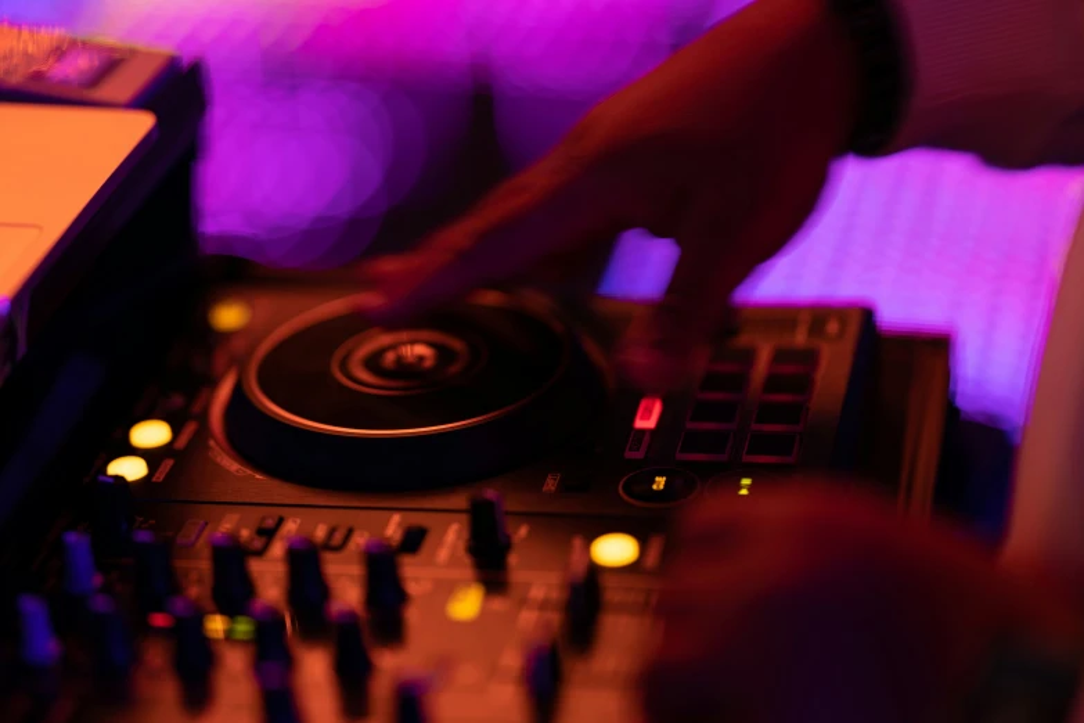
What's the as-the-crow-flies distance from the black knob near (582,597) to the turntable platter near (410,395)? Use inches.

5.7

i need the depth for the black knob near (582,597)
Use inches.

25.8

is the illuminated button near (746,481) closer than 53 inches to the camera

yes

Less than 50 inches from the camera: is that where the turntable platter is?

yes

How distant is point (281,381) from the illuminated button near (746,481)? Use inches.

7.5

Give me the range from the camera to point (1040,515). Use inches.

26.1

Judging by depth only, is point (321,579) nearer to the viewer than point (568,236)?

yes

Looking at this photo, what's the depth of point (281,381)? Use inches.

31.1

